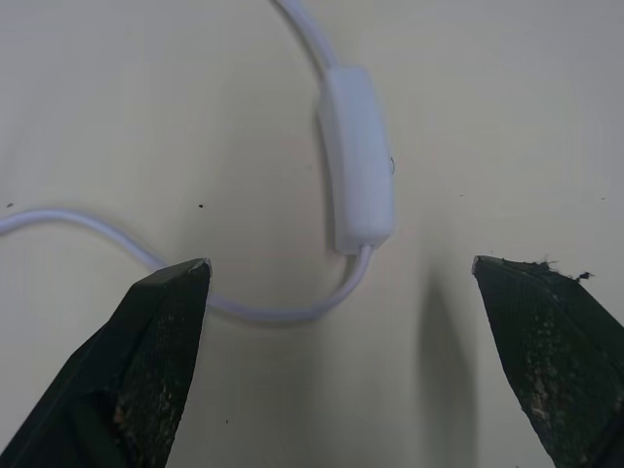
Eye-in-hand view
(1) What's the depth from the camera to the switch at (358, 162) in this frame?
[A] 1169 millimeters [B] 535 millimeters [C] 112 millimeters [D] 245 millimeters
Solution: C
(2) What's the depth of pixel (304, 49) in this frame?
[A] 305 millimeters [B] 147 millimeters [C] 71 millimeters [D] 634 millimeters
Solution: B
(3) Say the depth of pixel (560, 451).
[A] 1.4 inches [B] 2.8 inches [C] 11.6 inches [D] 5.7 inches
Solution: B
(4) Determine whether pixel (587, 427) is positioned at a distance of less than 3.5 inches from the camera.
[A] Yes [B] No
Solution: A
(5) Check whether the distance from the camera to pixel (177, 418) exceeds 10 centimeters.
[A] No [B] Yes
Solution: A
